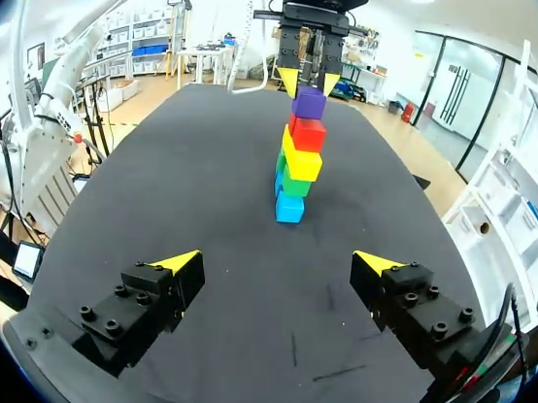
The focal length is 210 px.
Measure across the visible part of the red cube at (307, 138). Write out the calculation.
Physical span ≈ 3.7 cm
Edge pixels: (306, 150), (309, 119)
Span in pixels = √((309 − 306)² + (150 − 119)²) = 31 px
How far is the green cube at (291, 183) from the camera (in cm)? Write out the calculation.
Physical span ≈ 3.7 cm
Edge pixels: (283, 177), (306, 194)
Span in pixels = √((306 − 283)² + (194 − 177)²) = 29 px
Distance from the camera = focal length × physical span / span in pixels = 210 × 3.7 / 29 = 26.8 cm
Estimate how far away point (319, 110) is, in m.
0.223
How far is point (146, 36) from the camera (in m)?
2.735
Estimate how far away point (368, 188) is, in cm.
36.3
